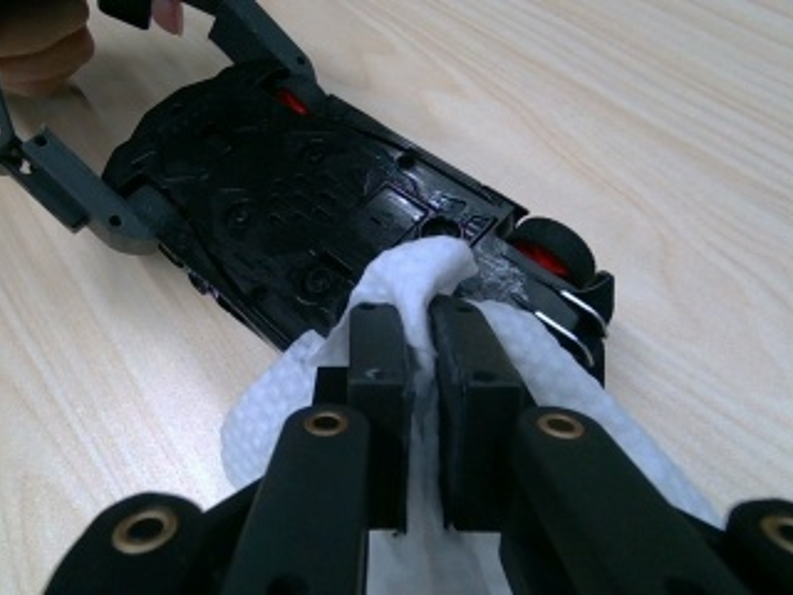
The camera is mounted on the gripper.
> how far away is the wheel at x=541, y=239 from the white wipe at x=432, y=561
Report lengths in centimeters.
7.0 cm
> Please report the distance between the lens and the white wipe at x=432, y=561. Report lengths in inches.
3.3 in
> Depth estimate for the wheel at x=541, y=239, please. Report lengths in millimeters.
117 mm
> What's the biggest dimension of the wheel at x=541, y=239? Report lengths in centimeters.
2.0 cm
